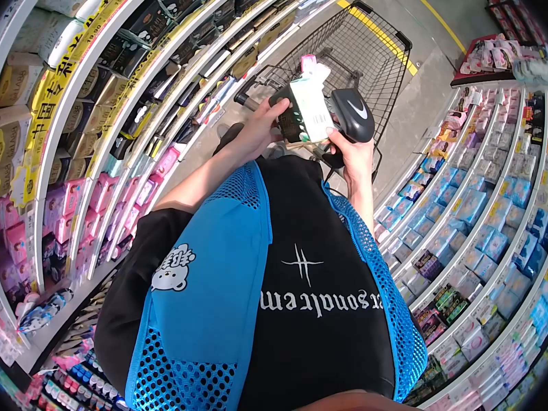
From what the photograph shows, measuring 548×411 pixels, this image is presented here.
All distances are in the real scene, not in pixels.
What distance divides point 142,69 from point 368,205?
2.122ft

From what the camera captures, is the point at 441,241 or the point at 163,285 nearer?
the point at 163,285

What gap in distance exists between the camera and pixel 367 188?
0.363 meters

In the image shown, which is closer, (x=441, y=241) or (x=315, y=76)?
(x=315, y=76)

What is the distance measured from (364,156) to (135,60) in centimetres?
58.6

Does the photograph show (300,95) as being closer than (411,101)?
Yes

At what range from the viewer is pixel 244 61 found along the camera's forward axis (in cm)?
95.3

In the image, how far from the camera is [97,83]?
0.308 meters

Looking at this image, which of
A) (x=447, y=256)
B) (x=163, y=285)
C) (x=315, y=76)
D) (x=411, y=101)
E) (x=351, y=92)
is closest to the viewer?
(x=163, y=285)

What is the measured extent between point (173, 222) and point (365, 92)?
1.061 metres

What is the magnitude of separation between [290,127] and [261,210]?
0.172m

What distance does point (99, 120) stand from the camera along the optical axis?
0.387 m

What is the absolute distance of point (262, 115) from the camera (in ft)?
1.177

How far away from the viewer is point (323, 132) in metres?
0.358

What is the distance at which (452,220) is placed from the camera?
2.787 feet

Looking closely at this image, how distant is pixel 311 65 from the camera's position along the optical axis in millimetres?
739

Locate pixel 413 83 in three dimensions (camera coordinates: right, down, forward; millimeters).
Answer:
(1232, -1053, 1315)

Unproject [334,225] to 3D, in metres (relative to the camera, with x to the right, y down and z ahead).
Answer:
(0.090, 0.029, 0.307)

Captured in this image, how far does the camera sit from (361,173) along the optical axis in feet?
1.153

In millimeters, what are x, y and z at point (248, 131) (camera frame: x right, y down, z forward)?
(-45, -131, 358)

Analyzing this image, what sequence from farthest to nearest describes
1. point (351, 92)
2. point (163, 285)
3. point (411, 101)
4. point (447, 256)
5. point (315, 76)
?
point (411, 101)
point (447, 256)
point (315, 76)
point (351, 92)
point (163, 285)

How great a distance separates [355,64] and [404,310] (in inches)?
44.39

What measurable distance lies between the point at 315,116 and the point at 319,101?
34 mm
